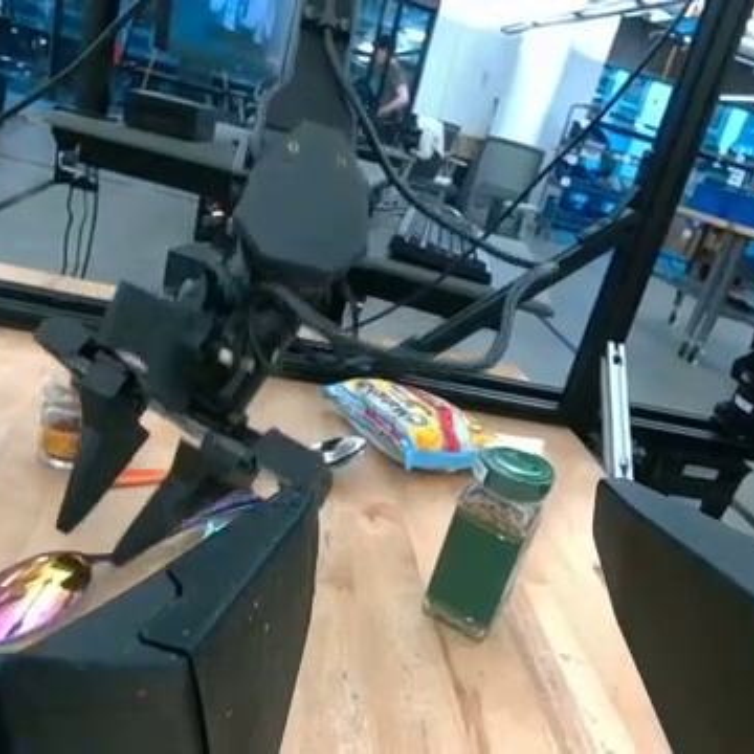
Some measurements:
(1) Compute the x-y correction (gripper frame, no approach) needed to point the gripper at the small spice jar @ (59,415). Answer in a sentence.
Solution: In the tool frame, pointing the fingers straight at the small spice jar @ (59,415) calls for a shift of 22.1 cm to the left and 11.1 cm down.
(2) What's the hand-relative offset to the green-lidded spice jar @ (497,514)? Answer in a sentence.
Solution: Go 4.8 cm to the right, 13.7 cm down and 22.6 cm forward.
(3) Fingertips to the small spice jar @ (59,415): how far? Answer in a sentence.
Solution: Distance is 39.0 cm.
